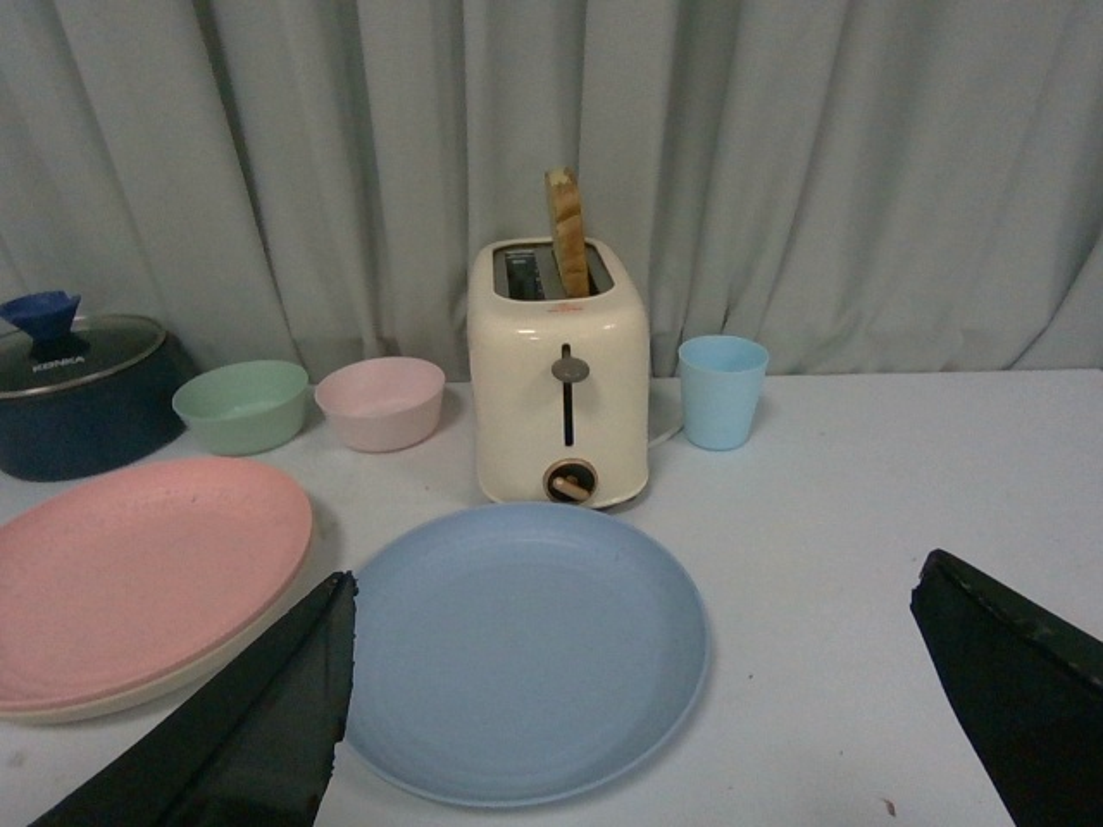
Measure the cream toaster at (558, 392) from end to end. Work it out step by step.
True size ≈ 16.9 cm
Endpoints: (558, 276), (558, 500)
Size in pixels = 500 − 276 = 224 px
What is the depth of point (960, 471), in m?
0.567
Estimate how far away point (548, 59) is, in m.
0.543
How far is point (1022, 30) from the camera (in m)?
0.537
